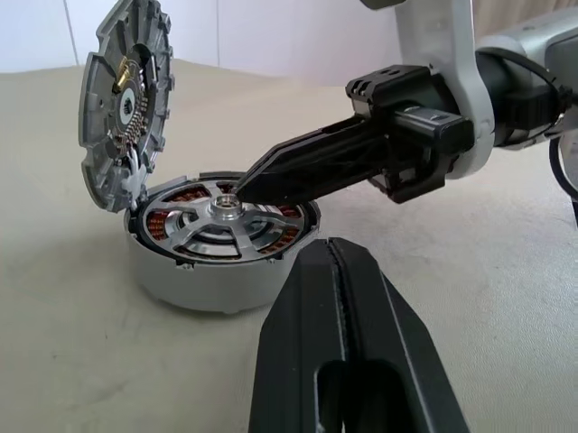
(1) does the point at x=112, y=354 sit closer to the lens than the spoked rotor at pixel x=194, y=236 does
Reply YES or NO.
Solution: YES
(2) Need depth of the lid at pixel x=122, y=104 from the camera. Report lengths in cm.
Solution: The lid at pixel x=122, y=104 sits about 14.1 cm away.
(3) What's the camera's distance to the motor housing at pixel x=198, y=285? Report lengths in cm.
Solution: The camera is 14.2 cm from the motor housing at pixel x=198, y=285.
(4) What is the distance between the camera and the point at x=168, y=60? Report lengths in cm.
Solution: About 17.6 cm from the camera.
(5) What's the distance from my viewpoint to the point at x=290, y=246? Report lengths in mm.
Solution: 155 mm or so.
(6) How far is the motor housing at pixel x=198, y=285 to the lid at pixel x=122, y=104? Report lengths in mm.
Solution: It's about 80 mm.
